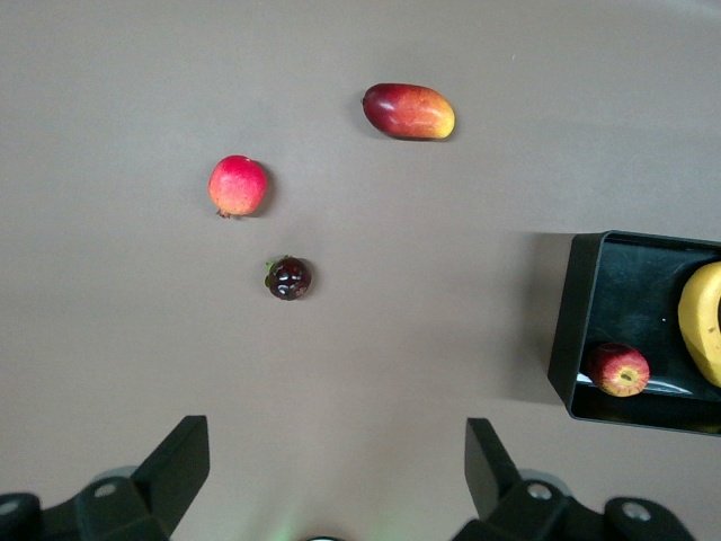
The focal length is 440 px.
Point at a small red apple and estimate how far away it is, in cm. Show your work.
Position in the image: (620, 371)
Opposite edges: (618, 344), (618, 396)
Span in pixels = 396 - 344 = 52 px
Actual span ≈ 6.9 cm
Distance from the camera = focal length × actual span / span in pixels = 440 × 6.9 / 52 = 58.4 cm
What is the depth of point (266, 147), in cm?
61.8
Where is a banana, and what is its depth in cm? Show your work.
Position in the image: (702, 290)
Opposite edges: (699, 268), (699, 369)
Span in pixels = 369 - 268 = 101 px
Actual span ≈ 14.4 cm
Distance from the camera = focal length × actual span / span in pixels = 440 × 14.4 / 101 = 62.7 cm
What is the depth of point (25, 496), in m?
0.10
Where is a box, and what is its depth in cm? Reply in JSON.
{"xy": [626, 278], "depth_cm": 62.0}
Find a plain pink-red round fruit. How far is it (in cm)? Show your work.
Position in the image: (239, 183)
Opposite edges: (208, 186), (266, 186)
Span in pixels = 266 - 208 = 58 px
Actual span ≈ 7.3 cm
Distance from the camera = focal length × actual span / span in pixels = 440 × 7.3 / 58 = 55.4 cm
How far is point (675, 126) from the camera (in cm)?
58.6
